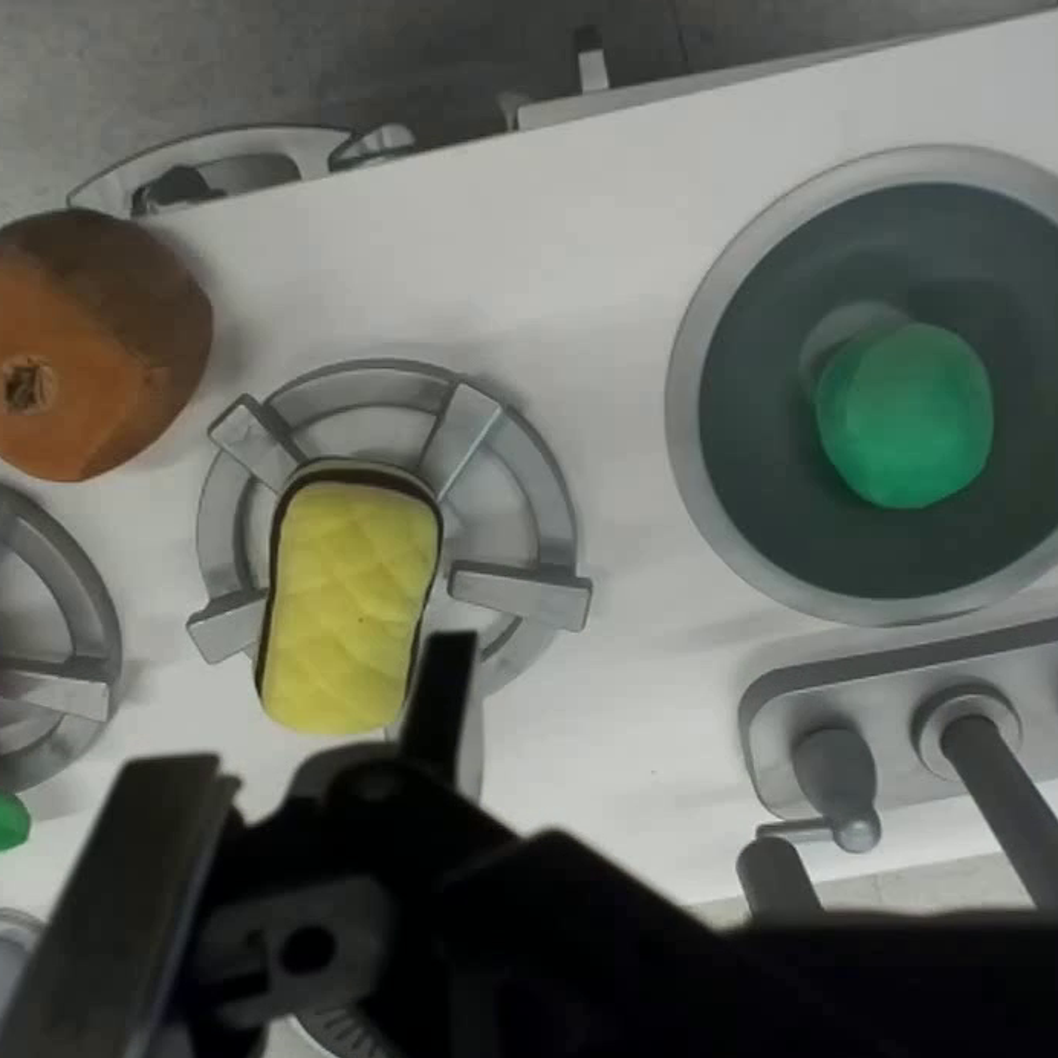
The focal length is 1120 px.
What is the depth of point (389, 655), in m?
0.357
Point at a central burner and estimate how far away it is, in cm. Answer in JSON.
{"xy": [389, 410], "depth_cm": 37.1}
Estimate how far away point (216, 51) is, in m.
0.746
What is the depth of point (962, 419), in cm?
36.5
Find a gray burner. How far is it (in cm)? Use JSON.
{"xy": [49, 693], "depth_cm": 38.8}
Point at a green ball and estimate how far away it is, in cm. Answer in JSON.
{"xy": [905, 384], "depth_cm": 36.3}
